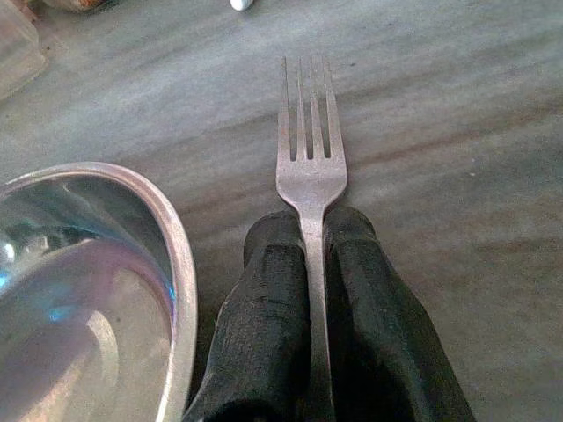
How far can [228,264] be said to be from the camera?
10.6cm

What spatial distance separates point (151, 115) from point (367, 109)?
4.19 inches

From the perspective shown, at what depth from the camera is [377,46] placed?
147 mm

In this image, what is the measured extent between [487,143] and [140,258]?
11.4 cm

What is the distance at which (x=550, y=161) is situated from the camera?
95 millimetres

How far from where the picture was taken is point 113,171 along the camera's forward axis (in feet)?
0.350

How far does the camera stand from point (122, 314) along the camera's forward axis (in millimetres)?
112

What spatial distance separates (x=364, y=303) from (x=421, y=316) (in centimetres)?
1.4

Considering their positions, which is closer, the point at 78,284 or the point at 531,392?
the point at 531,392

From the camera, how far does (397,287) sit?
7.2cm

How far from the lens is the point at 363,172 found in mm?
112

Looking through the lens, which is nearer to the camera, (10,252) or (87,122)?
(10,252)

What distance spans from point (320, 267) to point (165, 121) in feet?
0.367

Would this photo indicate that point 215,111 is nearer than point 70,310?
No

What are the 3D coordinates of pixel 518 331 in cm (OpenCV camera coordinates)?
(5.0, 2.6, 7.5)

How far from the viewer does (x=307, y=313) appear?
64 mm

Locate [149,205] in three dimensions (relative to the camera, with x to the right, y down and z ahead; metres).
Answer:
(-0.036, 0.000, 0.097)

